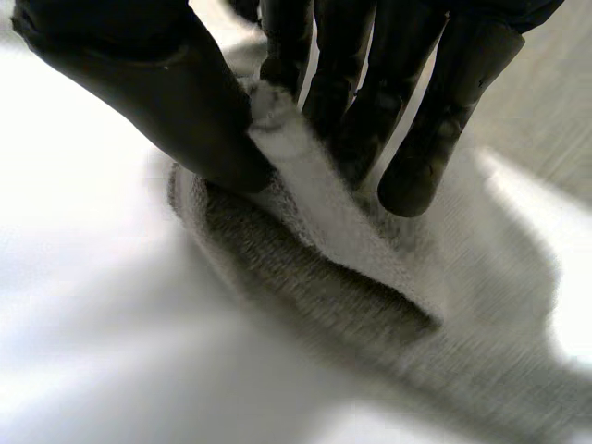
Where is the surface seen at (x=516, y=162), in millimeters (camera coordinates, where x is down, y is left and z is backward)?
(-97, -382, -618)

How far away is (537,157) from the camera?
595mm

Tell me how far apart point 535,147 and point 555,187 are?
72mm

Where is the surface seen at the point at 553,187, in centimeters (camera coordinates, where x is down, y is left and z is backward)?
(-5.1, -42.2, -58.5)

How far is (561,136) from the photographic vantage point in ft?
1.86

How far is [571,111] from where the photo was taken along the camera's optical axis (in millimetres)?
557

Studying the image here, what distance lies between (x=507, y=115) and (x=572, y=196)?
0.17 meters

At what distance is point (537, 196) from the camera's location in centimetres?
52.7

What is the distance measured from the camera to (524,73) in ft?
1.95

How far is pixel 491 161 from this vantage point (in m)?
0.61

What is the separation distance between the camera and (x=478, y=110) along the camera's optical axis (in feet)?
2.13

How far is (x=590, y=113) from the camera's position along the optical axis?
21.28 inches

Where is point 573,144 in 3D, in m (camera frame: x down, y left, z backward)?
(-0.115, -0.435, -0.560)

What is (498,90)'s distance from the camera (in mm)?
623
